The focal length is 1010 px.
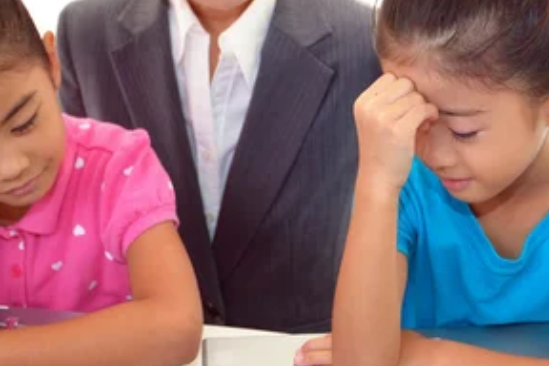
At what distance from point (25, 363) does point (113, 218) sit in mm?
240

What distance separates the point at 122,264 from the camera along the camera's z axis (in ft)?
4.30

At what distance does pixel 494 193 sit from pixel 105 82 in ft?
2.49

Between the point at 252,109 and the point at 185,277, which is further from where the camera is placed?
the point at 252,109

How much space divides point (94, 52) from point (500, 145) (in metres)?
0.81

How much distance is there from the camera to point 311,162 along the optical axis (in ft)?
5.13

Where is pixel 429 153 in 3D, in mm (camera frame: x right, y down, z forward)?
(166, -32, 1075)

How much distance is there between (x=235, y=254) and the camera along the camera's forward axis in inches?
63.2

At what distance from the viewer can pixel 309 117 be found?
1.52 m

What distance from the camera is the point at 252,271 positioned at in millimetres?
1636

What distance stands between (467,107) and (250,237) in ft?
2.08

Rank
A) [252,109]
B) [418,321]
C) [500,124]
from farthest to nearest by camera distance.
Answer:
[252,109] → [418,321] → [500,124]

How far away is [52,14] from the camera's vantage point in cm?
238

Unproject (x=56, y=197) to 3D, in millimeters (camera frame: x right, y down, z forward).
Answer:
(-274, 17, 1271)

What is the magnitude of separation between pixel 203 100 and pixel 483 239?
0.57 meters

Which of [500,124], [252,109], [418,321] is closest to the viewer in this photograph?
[500,124]

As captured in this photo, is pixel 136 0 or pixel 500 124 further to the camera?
pixel 136 0

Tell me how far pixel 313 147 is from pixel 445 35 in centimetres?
55

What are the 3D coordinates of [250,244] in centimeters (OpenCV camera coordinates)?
(-4, 10, 161)

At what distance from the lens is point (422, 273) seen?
1.27m

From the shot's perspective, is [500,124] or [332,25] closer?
[500,124]

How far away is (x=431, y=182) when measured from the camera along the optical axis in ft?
4.03

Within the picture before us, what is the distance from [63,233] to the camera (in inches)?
50.7
